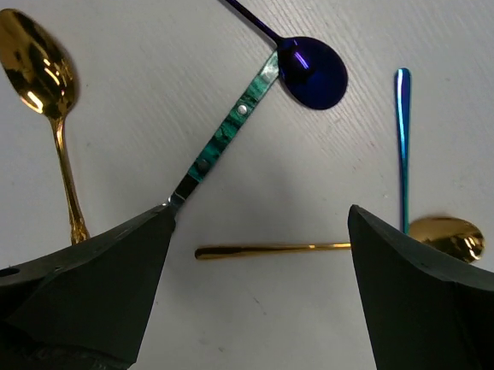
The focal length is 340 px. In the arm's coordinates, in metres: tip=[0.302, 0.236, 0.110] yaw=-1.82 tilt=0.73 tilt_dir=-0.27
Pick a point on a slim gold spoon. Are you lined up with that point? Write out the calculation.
Slim gold spoon: at (35, 62)
Where the gripper would land if it went straight down: (263, 179)
Gap right in the picture ≈ -0.141 m
Gap up in the picture ≈ 0.077 m
Picture right, in the arm's axes = (cos(yaw), sin(yaw)) = (cos(-1.82), sin(-1.82)) = (-0.247, -0.969)
Picture up, in the arm's axes = (-sin(yaw), cos(yaw)) = (0.969, -0.247)
Move = gap right · picture right + gap up · picture up = -0.141 · (-0.247, -0.969) + 0.077 · (0.969, -0.247) = (0.109, 0.118) m
Goal = tip + move = (0.302, 0.236) + (0.109, 0.118) = (0.411, 0.354) m
Distance to move = √(0.109² + 0.118²) = 0.161 m
Lined up (within 0.02 m)? 0.161 ≥ 0.02, so no
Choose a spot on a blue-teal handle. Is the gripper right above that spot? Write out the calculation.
Blue-teal handle: at (403, 79)
Where the gripper would land if it went straight down: (263, 179)
Gap right in the picture ≈ 0.098 m
Gap up in the picture ≈ 0.071 m
Picture right, in the arm's axes = (cos(yaw), sin(yaw)) = (cos(-1.82), sin(-1.82)) = (-0.247, -0.969)
Picture up, in the arm's axes = (-sin(yaw), cos(yaw)) = (0.969, -0.247)
Move = gap right · picture right + gap up · picture up = 0.098 · (-0.247, -0.969) + 0.071 · (0.969, -0.247) = (0.045, -0.112) m
Goal = tip + move = (0.302, 0.236) + (0.045, -0.112) = (0.347, 0.124) m
Distance to move = √(0.045² + (-0.112)²) = 0.121 m
Lined up (within 0.02 m)? 0.121 ≥ 0.02, so no
